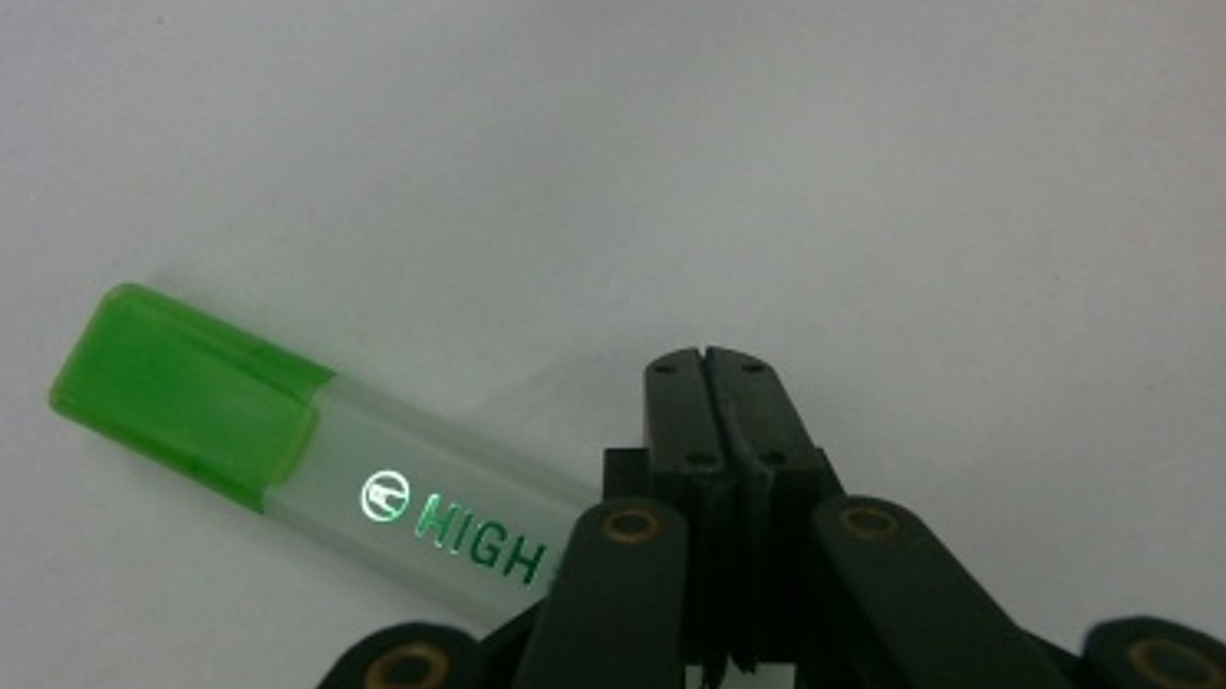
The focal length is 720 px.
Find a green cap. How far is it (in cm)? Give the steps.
Pixel: (173, 384)
Edge pixels: (82, 337), (304, 446)
Size in the image = sqrt((304 - 82)^2 + (446 - 337)^2) = 247 px
True size: about 4.0 cm
Distance = focal length * true size / size in the image = 720 * 4.0 / 247 = 11.7 cm
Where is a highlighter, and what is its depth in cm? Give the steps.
Pixel: (327, 456)
Edge pixels: (284, 523), (351, 383)
Size in the image = sqrt((351 - 284)^2 + (523 - 383)^2) = 155 px
True size: about 2.5 cm
Distance = focal length * true size / size in the image = 720 * 2.5 / 155 = 11.6 cm
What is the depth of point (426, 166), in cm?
13.3
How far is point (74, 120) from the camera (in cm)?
13.6
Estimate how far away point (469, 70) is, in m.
0.136
